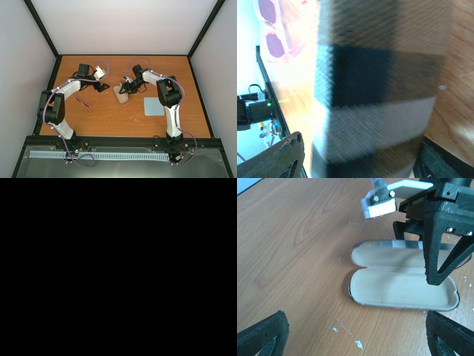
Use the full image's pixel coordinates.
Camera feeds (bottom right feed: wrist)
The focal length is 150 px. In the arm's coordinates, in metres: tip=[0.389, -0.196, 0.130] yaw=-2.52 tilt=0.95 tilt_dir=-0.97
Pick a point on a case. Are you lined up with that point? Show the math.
Case: at (400, 288)
Spot straight below the gripper: (353, 336)
Error right in the picture ≈ 0.075 m
Error up in the picture ≈ 0.070 m
Picture right, in the arm's axes = (cos(yaw), sin(yaw)) = (cos(-2.52), sin(-2.52)) = (-0.813, -0.582)
Picture up, in the arm's axes = (-sin(yaw), cos(yaw)) = (0.582, -0.813)
Move = error right × picture right + error up × picture up = 0.075 × (-0.813, -0.582) + 0.070 × (0.582, -0.813) = (-0.020, -0.101) m
Goal = tip + move = (0.389, -0.196) + (-0.020, -0.101) = (0.369, -0.297) m
Distance to move = √((-0.020)² + (-0.101)²) = 0.103 m
Lined up (within 0.02 m)? 0.103 ≥ 0.02, so no
